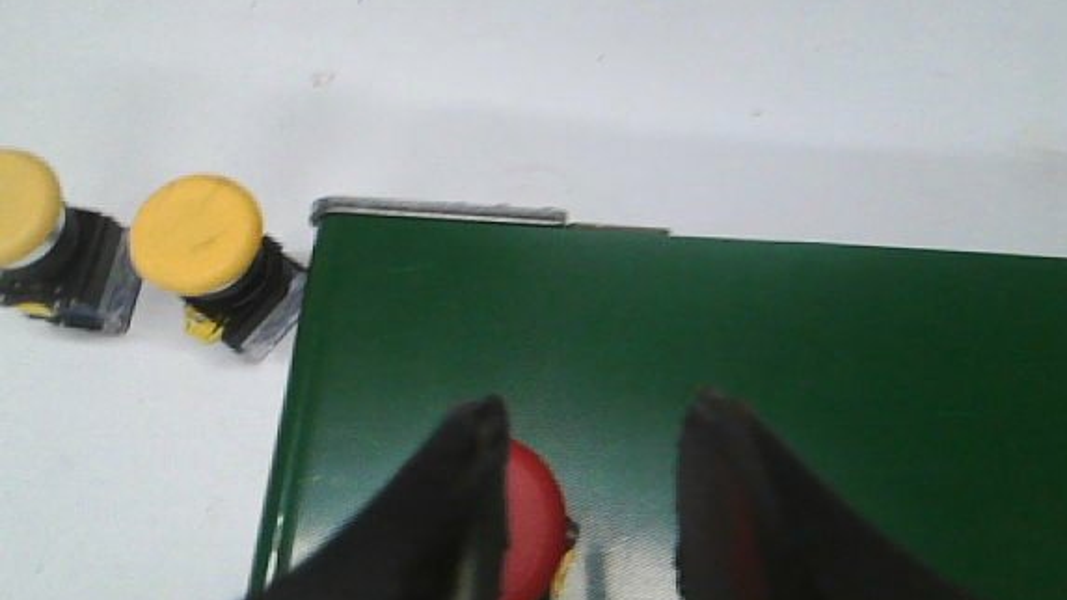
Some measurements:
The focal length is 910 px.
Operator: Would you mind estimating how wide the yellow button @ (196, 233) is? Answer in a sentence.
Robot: Edge to edge, the yellow button @ (196, 233) spans 36 millimeters.
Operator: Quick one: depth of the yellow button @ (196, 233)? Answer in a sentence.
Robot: The yellow button @ (196, 233) sits 270 millimeters from the camera.
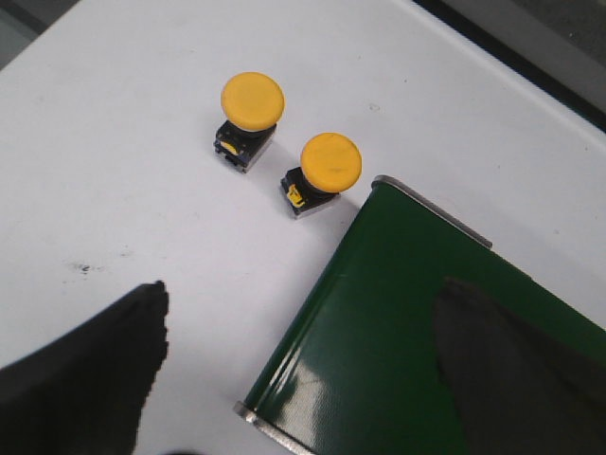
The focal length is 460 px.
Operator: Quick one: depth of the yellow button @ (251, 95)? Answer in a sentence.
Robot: The yellow button @ (251, 95) sits 279 millimeters from the camera.
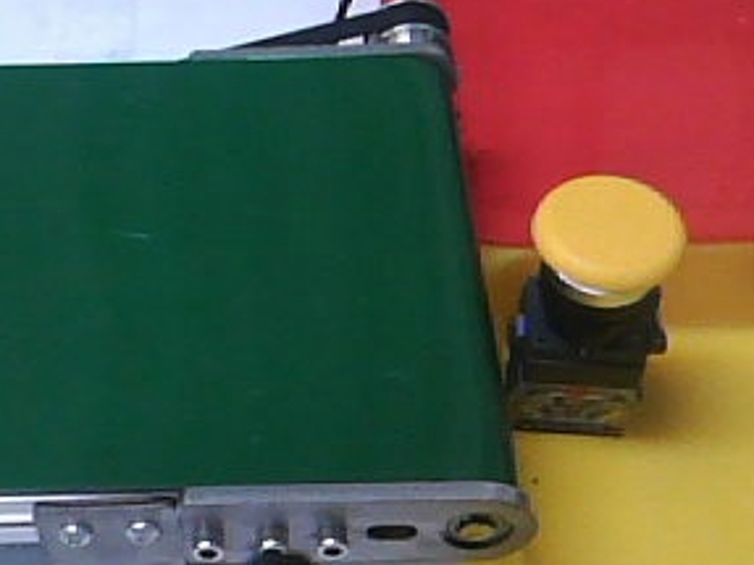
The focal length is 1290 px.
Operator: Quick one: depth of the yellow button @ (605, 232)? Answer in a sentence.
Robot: The yellow button @ (605, 232) sits 327 millimeters from the camera.
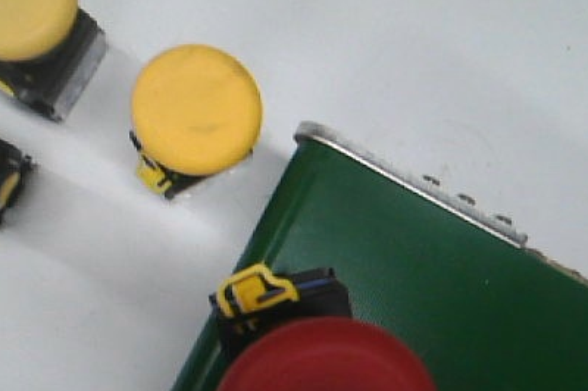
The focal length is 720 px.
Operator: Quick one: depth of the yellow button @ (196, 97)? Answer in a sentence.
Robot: The yellow button @ (196, 97) sits 210 millimeters from the camera.
